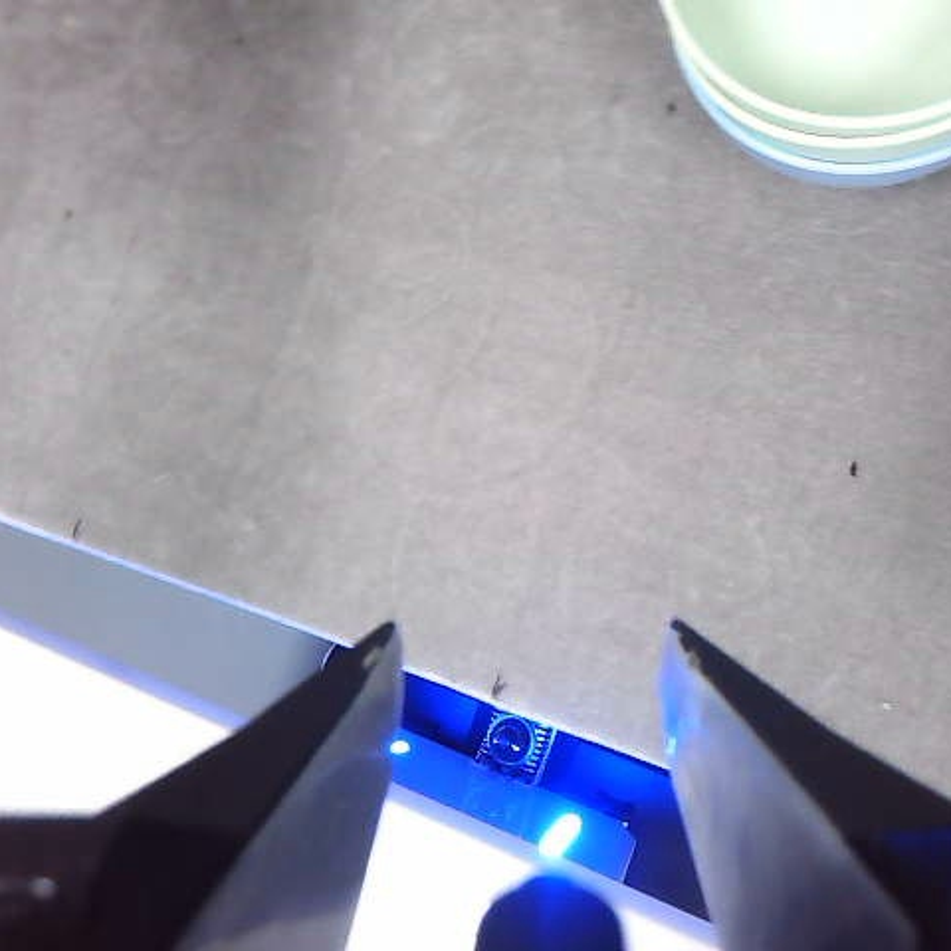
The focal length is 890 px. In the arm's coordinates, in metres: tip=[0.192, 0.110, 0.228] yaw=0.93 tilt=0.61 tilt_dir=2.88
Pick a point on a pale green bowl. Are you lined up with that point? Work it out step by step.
Pale green bowl: at (829, 68)
Spot straight below the gripper: (674, 648)
Error right in the image: about 0.066 m
Error up in the image: about 0.225 m
Image right, in the arm's axes = (cos(yaw), sin(yaw)) = (cos(0.93), sin(0.93)) = (0.598, 0.802)
Image up, in the arm's axes = (-sin(yaw), cos(yaw)) = (-0.802, 0.598)
Move = error right * image right + error up * image up = 0.066 * (0.598, 0.802) + 0.225 * (-0.802, 0.598) = (-0.141, 0.187) m
Goal = tip + move = (0.192, 0.110) + (-0.141, 0.187) = (0.051, 0.297) m
Distance to move = sqrt((-0.141)^2 + 0.187^2) = 0.234 m
Lined up (within 0.02 m)? 0.234 >= 0.02, so no
